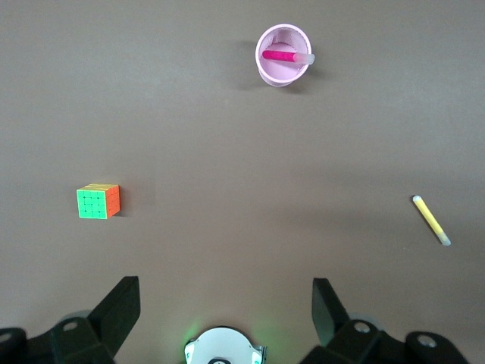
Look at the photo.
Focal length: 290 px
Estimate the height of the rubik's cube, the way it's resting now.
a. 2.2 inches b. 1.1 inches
a
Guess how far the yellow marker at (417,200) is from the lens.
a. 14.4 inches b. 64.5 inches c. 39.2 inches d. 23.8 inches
d
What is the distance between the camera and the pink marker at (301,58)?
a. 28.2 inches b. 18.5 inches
b
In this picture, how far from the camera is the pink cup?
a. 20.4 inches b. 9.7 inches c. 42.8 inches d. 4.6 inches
a
